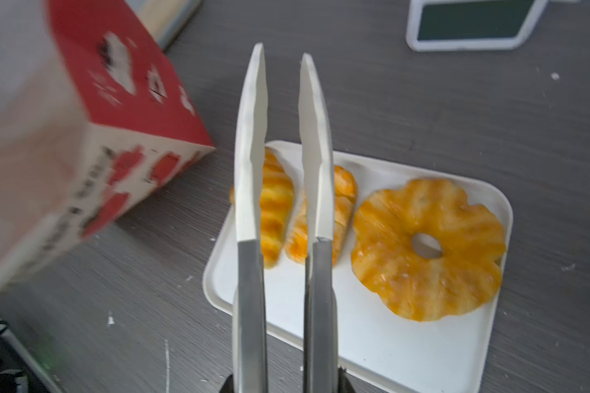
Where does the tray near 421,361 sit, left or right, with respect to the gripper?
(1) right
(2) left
1

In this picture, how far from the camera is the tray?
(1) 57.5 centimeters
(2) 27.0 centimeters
2

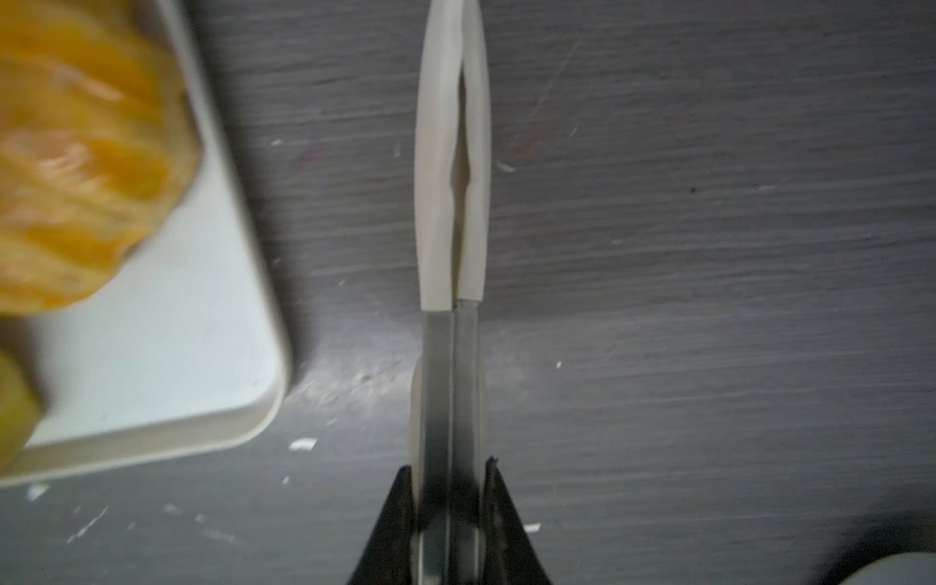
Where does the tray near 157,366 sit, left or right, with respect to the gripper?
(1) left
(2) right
1

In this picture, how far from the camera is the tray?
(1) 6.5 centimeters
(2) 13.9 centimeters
2

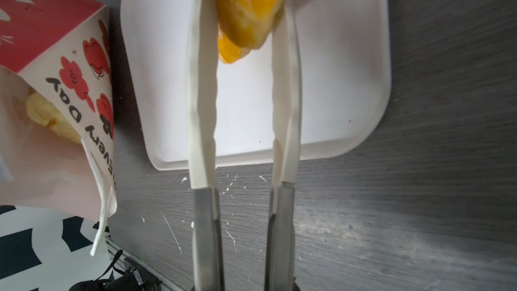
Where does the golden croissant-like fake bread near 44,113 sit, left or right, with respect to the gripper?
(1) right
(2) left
2

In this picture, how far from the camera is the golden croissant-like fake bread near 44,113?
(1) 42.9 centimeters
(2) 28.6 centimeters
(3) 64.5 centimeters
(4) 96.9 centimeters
2

